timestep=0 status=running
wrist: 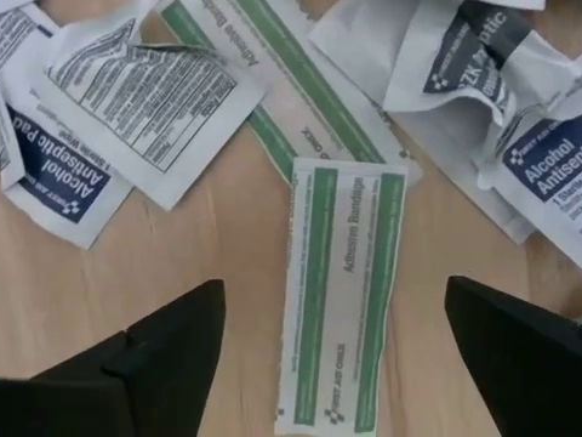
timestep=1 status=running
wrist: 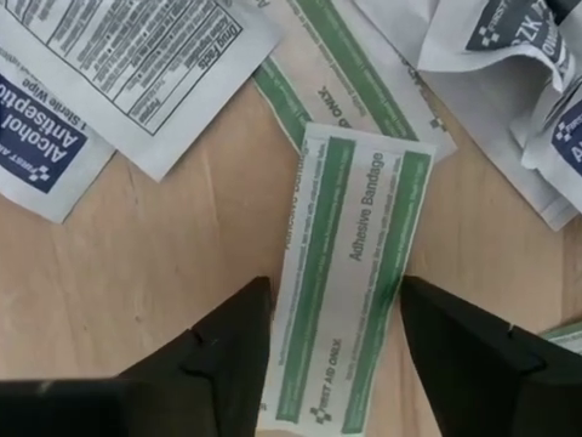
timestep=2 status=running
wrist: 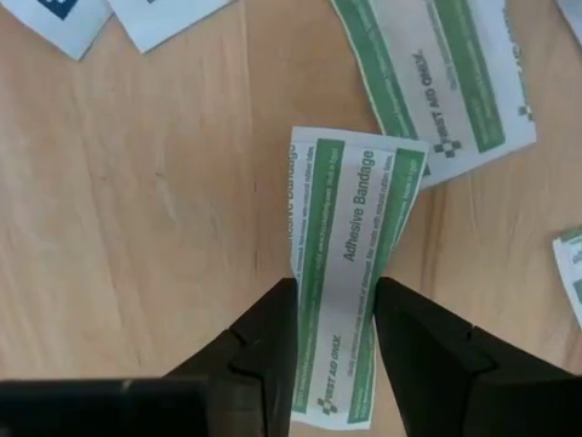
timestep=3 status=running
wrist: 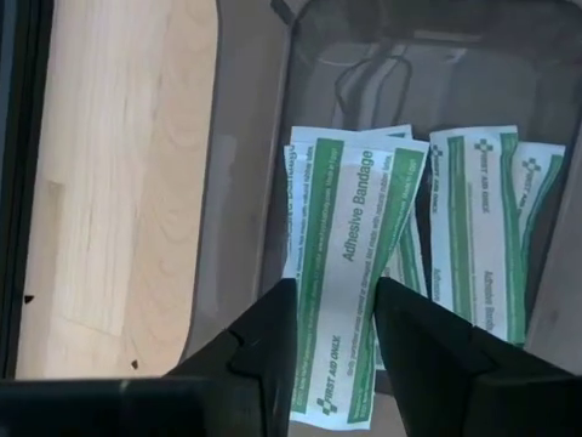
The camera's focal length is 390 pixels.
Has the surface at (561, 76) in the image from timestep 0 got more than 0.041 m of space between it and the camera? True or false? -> true
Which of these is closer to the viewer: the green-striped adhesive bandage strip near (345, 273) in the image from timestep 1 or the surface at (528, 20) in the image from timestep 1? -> the surface at (528, 20) in the image from timestep 1
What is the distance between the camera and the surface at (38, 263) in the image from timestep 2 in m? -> 0.119 m
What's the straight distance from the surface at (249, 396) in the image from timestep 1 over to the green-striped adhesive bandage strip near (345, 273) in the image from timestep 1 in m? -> 0.036 m
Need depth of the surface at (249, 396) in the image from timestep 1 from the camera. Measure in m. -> 0.080 m
